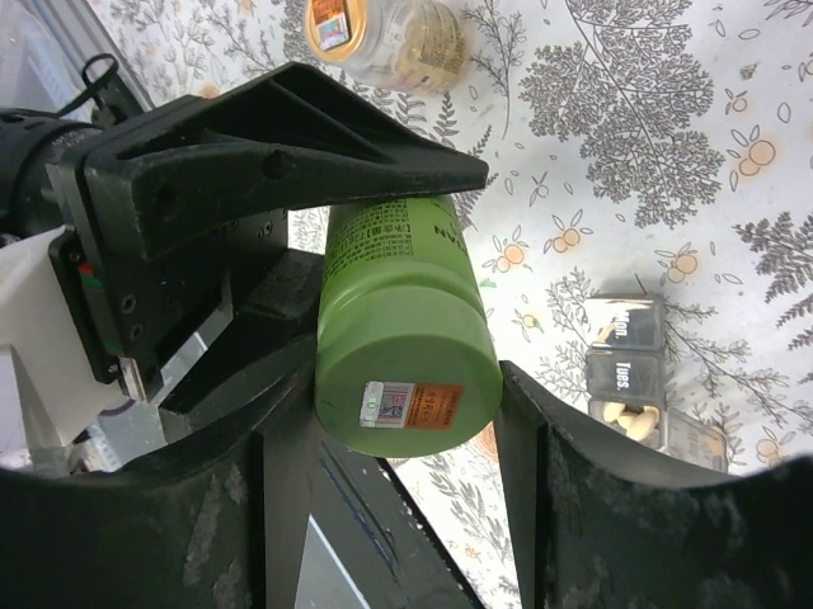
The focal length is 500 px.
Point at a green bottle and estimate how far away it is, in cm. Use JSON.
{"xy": [408, 367], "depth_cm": 12.1}
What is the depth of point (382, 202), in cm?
16.1
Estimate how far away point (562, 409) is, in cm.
10.2
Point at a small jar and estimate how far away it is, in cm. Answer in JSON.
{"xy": [396, 45], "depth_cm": 23.8}
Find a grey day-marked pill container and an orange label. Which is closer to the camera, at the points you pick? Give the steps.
Grey day-marked pill container: at (623, 322), depth ≈ 26.0 cm
Orange label: at (433, 406), depth ≈ 12.9 cm
Depths: 12.9 < 26.0
Closer: orange label
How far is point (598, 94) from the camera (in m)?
0.26
